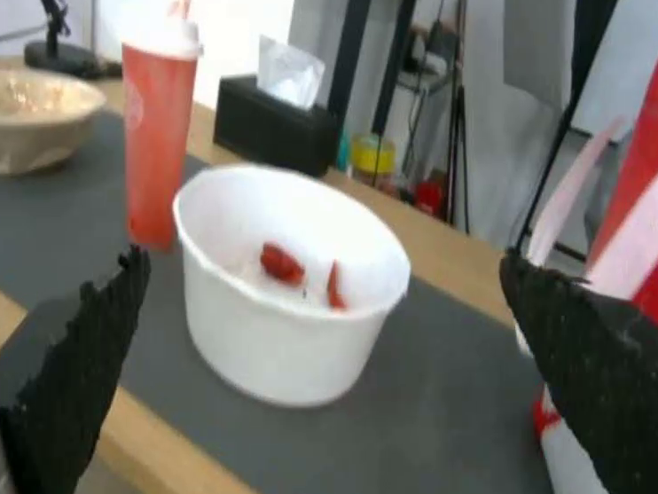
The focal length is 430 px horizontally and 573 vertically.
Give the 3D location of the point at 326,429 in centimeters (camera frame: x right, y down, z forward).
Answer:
(-0.3, 12.2, 38.1)

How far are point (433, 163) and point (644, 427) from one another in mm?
3310

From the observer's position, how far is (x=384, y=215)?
810 mm

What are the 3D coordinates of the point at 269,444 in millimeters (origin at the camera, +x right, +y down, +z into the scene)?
(-50, 123, 349)

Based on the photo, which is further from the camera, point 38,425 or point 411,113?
point 411,113

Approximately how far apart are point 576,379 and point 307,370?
27.3 cm

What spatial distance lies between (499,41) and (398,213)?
2.576 m

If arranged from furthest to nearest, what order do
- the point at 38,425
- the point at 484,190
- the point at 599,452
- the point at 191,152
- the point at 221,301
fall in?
the point at 484,190
the point at 191,152
the point at 221,301
the point at 599,452
the point at 38,425

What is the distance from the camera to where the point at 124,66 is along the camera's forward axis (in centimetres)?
42.5

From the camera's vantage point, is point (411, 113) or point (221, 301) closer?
point (221, 301)

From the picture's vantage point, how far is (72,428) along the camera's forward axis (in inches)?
3.03

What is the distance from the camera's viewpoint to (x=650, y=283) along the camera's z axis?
253 mm

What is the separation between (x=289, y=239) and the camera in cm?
53.1

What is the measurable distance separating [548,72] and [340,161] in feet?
3.395

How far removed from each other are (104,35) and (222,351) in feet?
3.229

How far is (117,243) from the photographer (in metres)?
0.481

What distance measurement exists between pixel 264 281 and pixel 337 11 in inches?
28.96

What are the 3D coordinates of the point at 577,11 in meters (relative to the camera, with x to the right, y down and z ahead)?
(0.890, -0.634, 1.642)

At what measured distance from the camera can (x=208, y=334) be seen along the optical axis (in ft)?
1.216

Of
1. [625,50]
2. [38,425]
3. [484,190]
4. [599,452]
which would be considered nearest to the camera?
[38,425]

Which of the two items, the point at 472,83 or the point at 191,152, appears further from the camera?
the point at 472,83

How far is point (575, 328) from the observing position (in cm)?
10.0

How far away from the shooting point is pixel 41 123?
48.8cm
